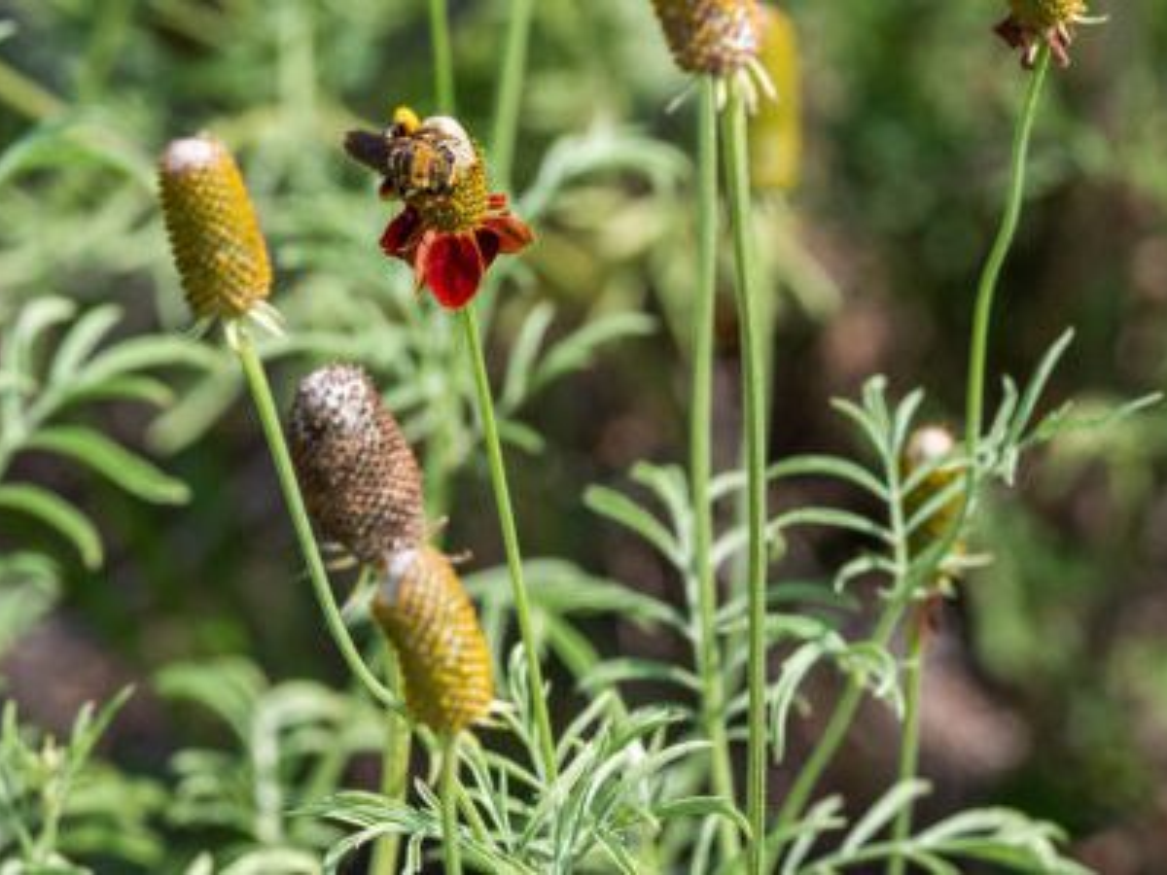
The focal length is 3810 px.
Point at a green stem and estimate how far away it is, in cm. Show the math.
Pixel: (701, 462)
Edge pixels: (701, 100), (730, 841)
Size in the image = sqrt((730 - 701)**2 + (841 - 100)**2) = 742 px
Real size ~ 8.2 cm
Depth = focal length * real size / size in the image = 3810 * 8.2 / 742 = 42.1 cm
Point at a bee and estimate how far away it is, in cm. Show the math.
Pixel: (415, 156)
Edge pixels: (345, 150), (477, 158)
Size in the image = sqrt((477 - 345)**2 + (158 - 150)**2) = 132 px
Real size ~ 1.3 cm
Depth = focal length * real size / size in the image = 3810 * 1.3 / 132 = 37.5 cm
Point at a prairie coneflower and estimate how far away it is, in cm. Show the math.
Pixel: (214, 234)
Edge pixels: (185, 138), (240, 325)
Size in the image = sqrt((240 - 185)**2 + (325 - 138)**2) = 195 px
Real size ~ 2.0 cm
Depth = focal length * real size / size in the image = 3810 * 2.0 / 195 = 39.1 cm
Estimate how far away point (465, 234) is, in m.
0.37
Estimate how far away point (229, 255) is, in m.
0.39
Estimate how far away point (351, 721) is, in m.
0.53
